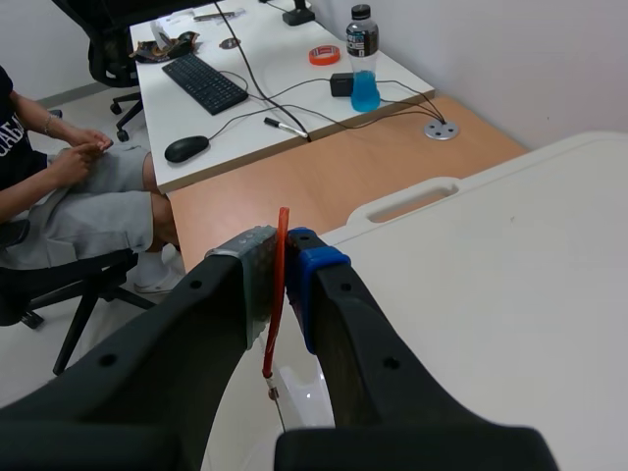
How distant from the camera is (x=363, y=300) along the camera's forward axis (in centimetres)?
8.5

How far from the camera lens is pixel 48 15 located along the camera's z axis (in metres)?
2.31

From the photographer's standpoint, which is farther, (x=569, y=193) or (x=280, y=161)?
(x=280, y=161)

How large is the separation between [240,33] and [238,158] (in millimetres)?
717

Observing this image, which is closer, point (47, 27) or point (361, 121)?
point (361, 121)

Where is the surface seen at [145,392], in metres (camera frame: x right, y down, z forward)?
(-0.030, 0.027, 0.065)

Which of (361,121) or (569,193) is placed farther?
(361,121)

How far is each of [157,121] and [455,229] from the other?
2.909 feet

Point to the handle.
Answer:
(274, 330)

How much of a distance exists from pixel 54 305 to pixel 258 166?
4.365 ft

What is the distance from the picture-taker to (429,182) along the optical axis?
43.2cm

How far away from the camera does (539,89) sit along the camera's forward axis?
66.8 cm

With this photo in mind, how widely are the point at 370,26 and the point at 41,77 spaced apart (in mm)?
2686

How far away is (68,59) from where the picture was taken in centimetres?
249.7

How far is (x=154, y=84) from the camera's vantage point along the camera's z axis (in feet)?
3.78

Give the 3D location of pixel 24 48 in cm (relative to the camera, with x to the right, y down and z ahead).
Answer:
(-185.6, -116.0, 237.8)

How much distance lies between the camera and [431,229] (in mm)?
375

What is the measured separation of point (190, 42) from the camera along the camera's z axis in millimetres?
1258
